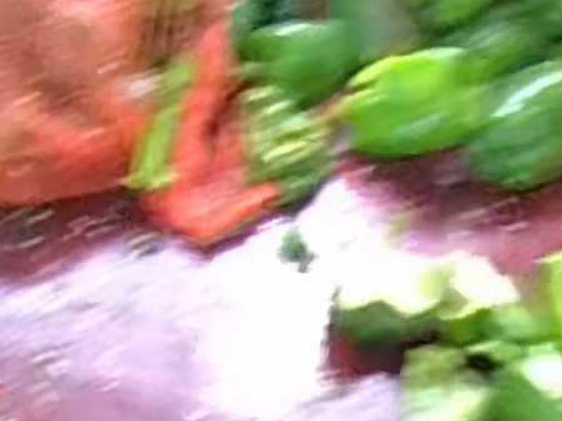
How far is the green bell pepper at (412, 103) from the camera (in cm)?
78.7
